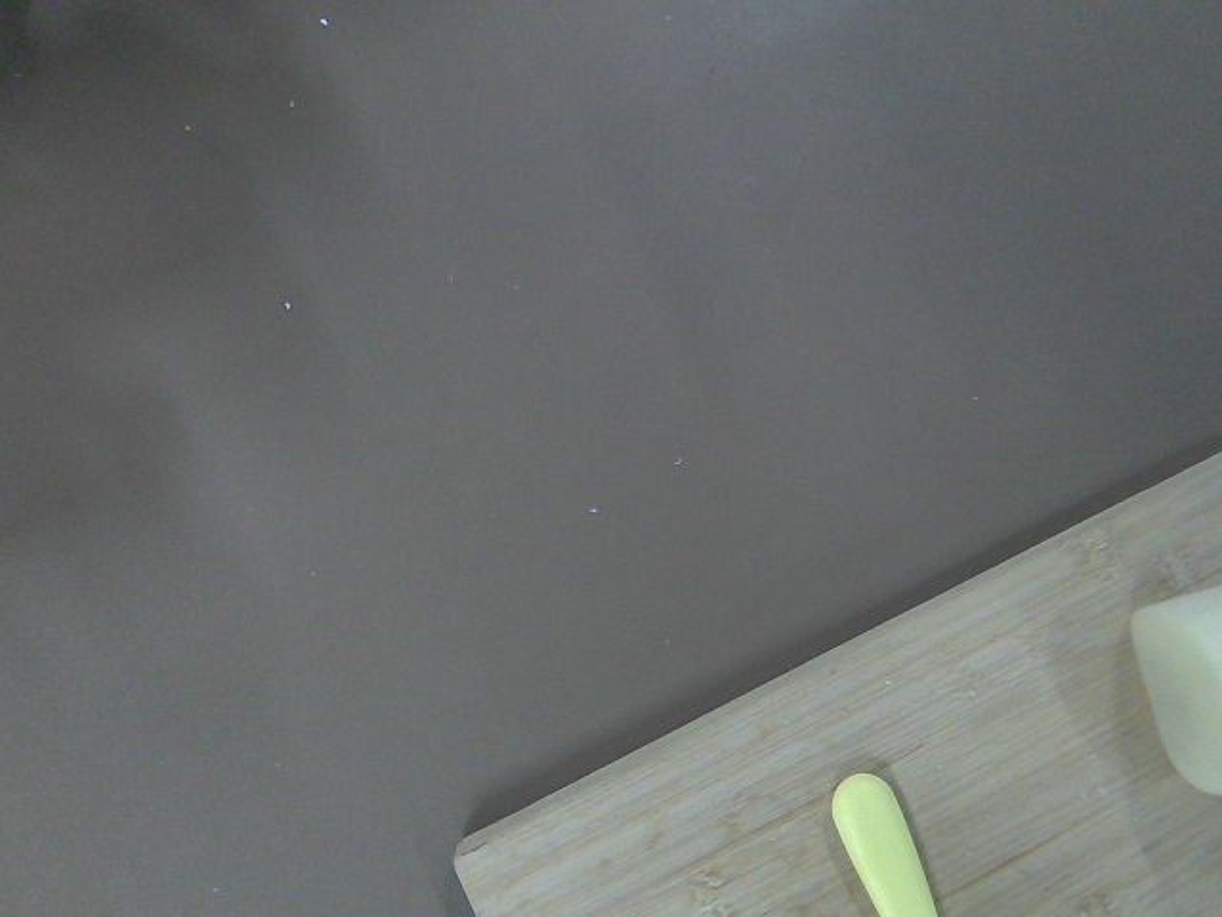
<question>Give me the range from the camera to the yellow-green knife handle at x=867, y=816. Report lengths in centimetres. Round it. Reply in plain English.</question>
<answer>Its depth is about 29 cm.</answer>
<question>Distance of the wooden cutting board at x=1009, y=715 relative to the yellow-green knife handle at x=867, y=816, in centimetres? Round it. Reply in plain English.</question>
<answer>Approximately 6 cm.</answer>
